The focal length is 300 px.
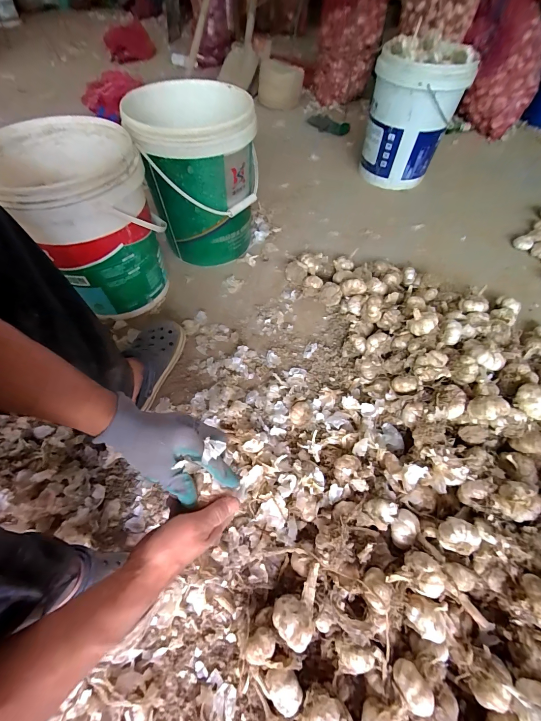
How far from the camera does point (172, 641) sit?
46.1 centimetres

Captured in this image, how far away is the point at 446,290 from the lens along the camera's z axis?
810mm

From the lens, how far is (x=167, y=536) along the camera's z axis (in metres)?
0.32

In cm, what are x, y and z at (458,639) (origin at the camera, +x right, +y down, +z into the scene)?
(27.0, 40.1, 43.0)

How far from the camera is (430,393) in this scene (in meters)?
0.59

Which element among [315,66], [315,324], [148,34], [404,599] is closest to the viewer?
[404,599]

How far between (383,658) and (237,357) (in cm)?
56.0

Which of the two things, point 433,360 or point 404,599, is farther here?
point 433,360

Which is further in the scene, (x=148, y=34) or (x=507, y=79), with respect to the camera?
(x=148, y=34)

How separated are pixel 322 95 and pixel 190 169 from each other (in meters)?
1.42

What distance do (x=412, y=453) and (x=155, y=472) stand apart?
18.43 inches

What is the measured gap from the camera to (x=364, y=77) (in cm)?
150.5

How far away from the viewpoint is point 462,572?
0.45 meters

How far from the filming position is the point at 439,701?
0.40m

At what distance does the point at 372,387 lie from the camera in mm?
654

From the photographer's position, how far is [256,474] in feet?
1.81

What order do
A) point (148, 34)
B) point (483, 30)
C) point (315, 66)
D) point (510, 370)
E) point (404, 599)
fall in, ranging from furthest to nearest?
point (148, 34) > point (315, 66) > point (483, 30) > point (510, 370) > point (404, 599)

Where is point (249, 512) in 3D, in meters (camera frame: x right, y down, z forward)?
(-0.038, 0.276, 0.544)

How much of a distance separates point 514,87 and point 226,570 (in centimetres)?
214.7

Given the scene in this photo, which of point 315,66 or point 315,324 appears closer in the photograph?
point 315,324

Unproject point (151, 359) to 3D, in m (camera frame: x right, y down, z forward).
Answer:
(-0.253, -0.002, 0.633)

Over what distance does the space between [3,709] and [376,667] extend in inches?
16.68

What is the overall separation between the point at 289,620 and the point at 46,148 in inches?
37.53
